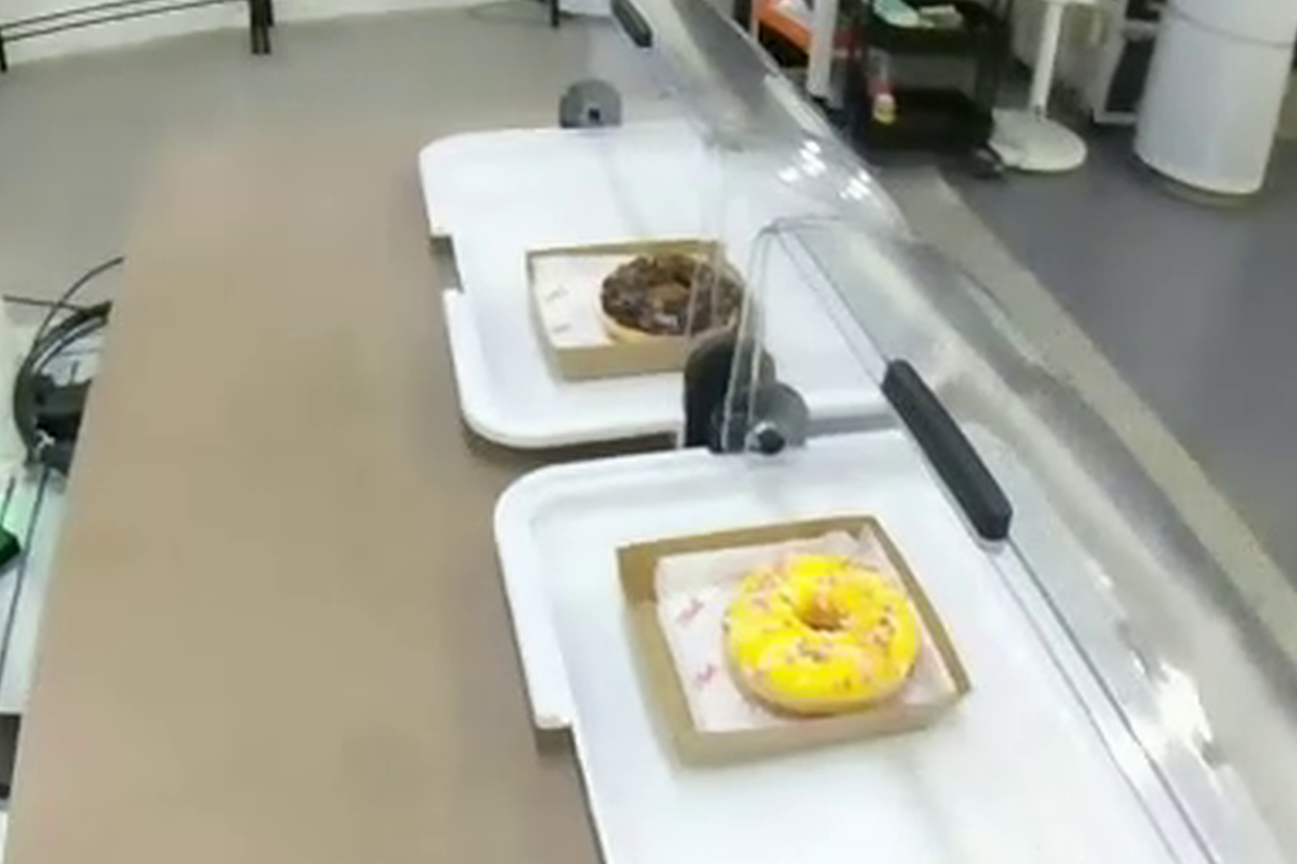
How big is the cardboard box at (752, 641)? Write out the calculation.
True size ≈ 14.5 cm
Edge pixels: (638, 663), (931, 609)
Apparent size = √((931 − 638)² + (663 − 609)²) = 298 px
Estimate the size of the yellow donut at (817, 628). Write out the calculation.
True size ≈ 9.2 cm
Edge pixels: (726, 636), (919, 636)
Apparent size = 919 − 726 = 193 px
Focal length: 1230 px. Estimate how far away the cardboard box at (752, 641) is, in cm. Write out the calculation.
Depth = focal length × true size ÷ apparent size = 1230 × 14.5 ÷ 298 = 59.8 cm
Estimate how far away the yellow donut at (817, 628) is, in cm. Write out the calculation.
Depth = focal length × true size ÷ apparent size = 1230 × 9.2 ÷ 193 = 58.6 cm
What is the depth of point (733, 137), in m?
0.650
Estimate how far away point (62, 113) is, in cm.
329.9
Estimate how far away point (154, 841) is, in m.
0.514
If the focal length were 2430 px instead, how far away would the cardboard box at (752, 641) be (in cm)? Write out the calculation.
Depth = focal length × true size ÷ apparent size = 2430 × 14.5 ÷ 298 = 118.2 cm
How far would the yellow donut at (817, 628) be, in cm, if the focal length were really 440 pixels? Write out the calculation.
Depth = focal length × true size ÷ apparent size = 440 × 9.2 ÷ 193 = 21.0 cm
